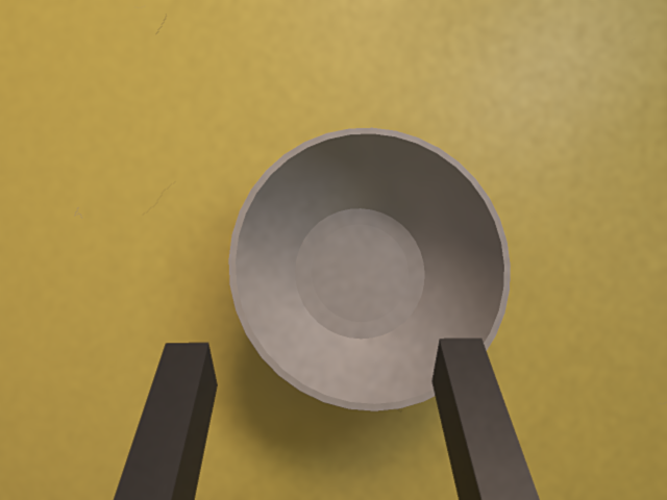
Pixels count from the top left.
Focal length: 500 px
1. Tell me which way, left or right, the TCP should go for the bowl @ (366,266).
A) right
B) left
A) right
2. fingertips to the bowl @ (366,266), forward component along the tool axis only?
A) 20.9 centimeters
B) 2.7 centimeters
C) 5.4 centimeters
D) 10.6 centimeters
D) 10.6 centimeters
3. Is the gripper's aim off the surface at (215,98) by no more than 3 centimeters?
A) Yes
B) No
B) No
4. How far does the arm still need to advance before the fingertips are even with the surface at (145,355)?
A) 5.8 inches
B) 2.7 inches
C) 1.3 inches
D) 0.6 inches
B) 2.7 inches
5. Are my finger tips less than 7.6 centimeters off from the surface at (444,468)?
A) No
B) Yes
A) No
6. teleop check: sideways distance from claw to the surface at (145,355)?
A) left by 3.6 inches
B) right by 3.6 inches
A) left by 3.6 inches
